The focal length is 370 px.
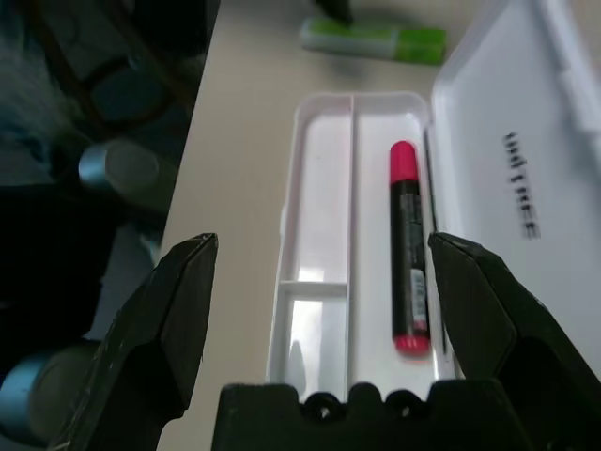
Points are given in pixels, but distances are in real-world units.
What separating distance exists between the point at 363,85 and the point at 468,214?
139 millimetres

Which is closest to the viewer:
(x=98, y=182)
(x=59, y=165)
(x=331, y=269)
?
(x=331, y=269)

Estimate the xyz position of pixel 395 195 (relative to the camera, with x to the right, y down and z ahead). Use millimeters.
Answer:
(56, -16, 207)

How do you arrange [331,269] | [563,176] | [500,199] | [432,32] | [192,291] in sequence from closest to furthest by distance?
[192,291] < [563,176] < [500,199] < [331,269] < [432,32]

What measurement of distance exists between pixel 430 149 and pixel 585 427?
0.634 ft

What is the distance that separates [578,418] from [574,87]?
104 mm

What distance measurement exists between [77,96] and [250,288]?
0.663 m

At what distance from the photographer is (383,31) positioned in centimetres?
27.9

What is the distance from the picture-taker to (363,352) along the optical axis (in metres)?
0.188

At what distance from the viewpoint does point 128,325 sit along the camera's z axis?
8.4cm

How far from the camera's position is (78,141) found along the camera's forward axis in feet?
2.045

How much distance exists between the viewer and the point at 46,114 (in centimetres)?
57.9

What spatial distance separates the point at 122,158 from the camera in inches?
16.25

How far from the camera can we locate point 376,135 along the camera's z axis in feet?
0.833

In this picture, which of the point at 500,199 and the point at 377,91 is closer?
the point at 500,199

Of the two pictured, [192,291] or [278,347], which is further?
[278,347]

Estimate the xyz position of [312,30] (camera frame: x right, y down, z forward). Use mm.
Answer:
(14, -157, 297)

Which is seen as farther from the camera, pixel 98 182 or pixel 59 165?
pixel 59 165

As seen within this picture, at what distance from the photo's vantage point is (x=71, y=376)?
1.048ft

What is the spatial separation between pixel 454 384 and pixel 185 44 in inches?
36.47

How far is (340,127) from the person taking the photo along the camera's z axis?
0.263 m

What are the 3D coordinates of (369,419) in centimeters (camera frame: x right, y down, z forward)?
(1.2, 3.0, 5.8)

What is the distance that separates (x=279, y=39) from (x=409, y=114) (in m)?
0.140
